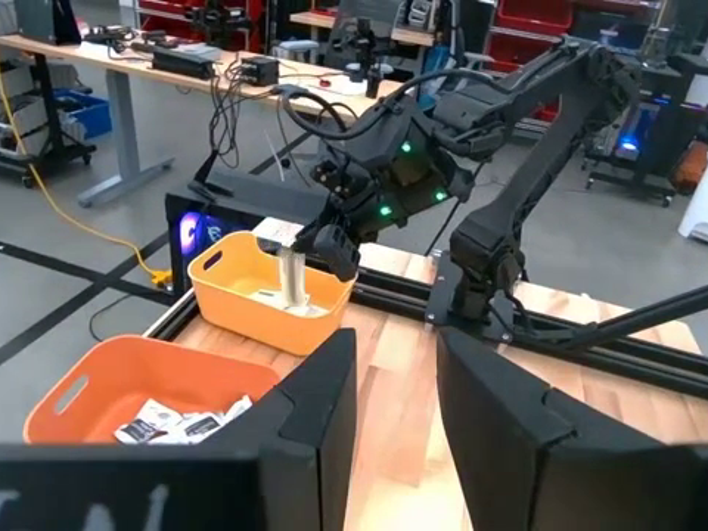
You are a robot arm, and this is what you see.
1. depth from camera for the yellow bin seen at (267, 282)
Estimated at 73 cm.
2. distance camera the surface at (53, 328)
I'd say 175 cm.
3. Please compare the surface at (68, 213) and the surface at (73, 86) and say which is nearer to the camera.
Looks like the surface at (68, 213).
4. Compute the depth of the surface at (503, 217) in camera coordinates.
I'd estimate 62 cm.
